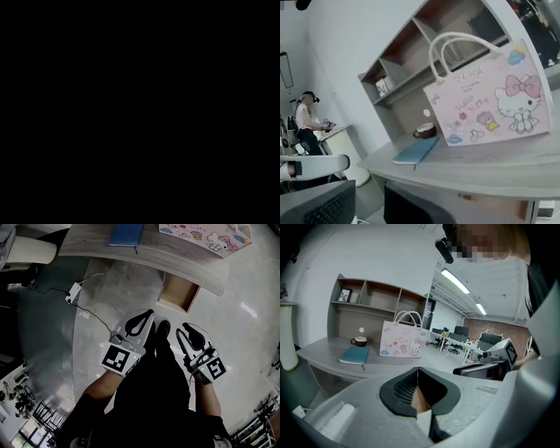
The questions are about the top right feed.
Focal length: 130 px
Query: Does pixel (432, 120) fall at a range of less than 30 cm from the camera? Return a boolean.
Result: False
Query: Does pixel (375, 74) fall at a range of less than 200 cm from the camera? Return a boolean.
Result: True
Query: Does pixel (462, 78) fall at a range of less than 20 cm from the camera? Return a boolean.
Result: False
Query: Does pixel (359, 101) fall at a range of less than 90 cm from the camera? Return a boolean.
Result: False
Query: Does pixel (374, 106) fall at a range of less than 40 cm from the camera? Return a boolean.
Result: False
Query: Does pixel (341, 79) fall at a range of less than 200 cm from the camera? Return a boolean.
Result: True
